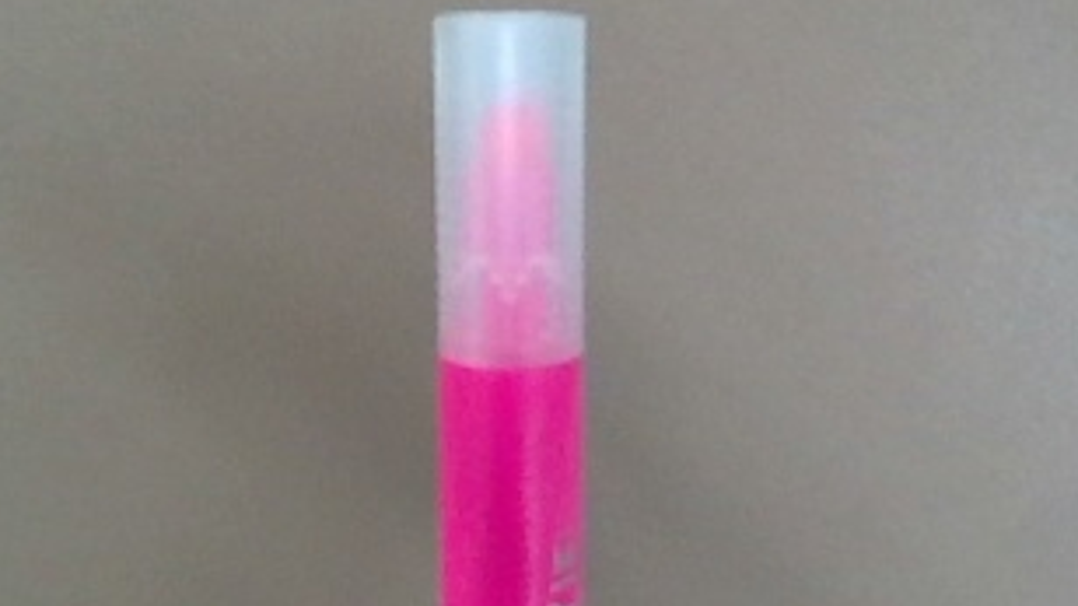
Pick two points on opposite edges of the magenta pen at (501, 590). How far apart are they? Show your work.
Actual span ≈ 1.5 cm
Endpoints: (442, 590), (582, 590)
Span in the image = 582 - 442 = 140 px
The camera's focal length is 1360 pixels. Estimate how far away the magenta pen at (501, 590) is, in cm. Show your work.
Depth = focal length · actual span / span in the image = 1360 · 1.5 / 140 = 14.6 cm
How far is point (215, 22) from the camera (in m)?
0.320
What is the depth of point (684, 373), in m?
0.375
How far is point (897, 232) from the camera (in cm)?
37.1
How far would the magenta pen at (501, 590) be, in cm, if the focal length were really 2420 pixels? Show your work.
Depth = focal length · actual span / span in the image = 2420 · 1.5 / 140 = 25.9 cm
